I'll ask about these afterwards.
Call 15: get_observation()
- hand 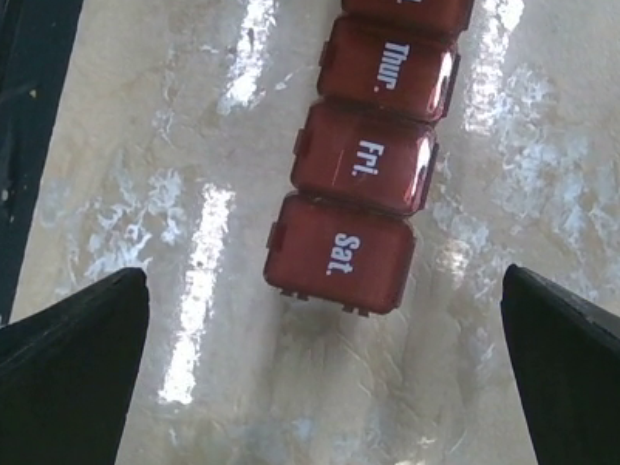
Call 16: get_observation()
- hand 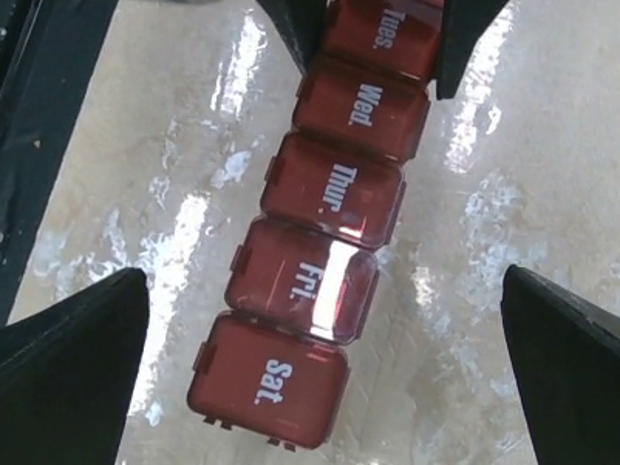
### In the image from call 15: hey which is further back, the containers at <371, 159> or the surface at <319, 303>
surface at <319, 303>

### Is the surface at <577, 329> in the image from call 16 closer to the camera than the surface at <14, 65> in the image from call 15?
yes

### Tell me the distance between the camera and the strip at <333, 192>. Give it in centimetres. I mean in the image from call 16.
17.8

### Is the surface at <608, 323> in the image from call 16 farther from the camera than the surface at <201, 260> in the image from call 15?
no

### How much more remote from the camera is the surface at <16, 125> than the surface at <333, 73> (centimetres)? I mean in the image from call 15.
8.2

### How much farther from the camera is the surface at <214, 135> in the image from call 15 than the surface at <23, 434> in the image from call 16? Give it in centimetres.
15.0

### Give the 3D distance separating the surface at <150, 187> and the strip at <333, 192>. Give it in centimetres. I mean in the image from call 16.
11.2

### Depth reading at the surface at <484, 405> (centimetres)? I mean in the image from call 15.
22.9

